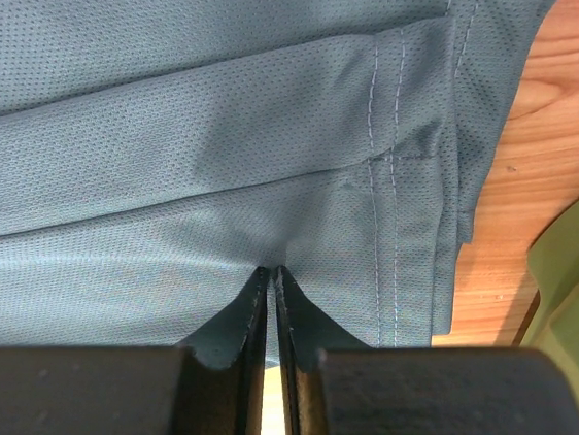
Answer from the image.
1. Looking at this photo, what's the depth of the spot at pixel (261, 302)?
112 millimetres
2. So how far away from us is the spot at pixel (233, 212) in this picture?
130 millimetres
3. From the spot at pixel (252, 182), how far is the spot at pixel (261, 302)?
37 millimetres
